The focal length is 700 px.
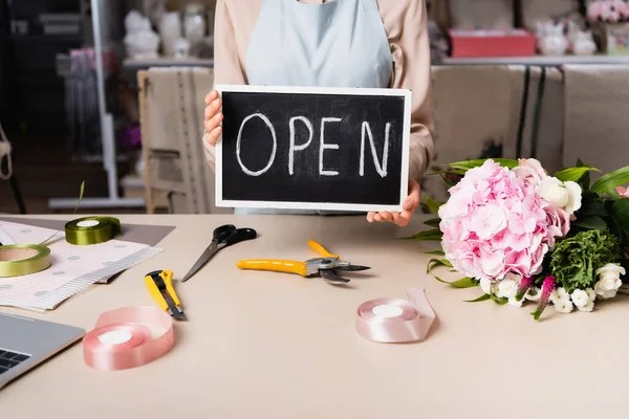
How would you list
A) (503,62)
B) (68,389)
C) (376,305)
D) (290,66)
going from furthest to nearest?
1. (503,62)
2. (290,66)
3. (376,305)
4. (68,389)

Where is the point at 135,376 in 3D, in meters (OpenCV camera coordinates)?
(-0.20, 0.18, 0.77)

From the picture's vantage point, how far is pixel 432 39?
355 cm

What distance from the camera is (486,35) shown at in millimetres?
3486

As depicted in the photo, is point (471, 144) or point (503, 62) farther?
point (503, 62)

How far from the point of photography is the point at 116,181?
13.1 ft

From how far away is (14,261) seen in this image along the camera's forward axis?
1059mm

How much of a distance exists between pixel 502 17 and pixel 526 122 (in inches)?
66.3

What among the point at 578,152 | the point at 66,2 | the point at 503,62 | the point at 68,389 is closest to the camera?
the point at 68,389

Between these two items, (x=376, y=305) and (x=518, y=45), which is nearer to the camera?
(x=376, y=305)

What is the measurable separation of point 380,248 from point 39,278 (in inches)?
21.5

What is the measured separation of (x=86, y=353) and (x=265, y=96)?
0.49 m

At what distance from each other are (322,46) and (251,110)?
17.3 inches

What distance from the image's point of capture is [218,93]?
110cm

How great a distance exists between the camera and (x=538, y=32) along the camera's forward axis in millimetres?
3572

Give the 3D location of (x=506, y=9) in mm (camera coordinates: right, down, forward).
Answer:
(998, -1036, 3639)

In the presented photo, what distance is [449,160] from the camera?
7.19ft

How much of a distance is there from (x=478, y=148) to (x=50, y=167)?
139 inches

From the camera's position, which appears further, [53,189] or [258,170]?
[53,189]

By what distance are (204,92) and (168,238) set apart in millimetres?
1033

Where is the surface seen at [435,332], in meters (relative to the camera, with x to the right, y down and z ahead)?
(0.15, 0.15, 0.88)

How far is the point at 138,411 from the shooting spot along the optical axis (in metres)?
0.70

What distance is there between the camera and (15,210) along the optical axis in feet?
13.0
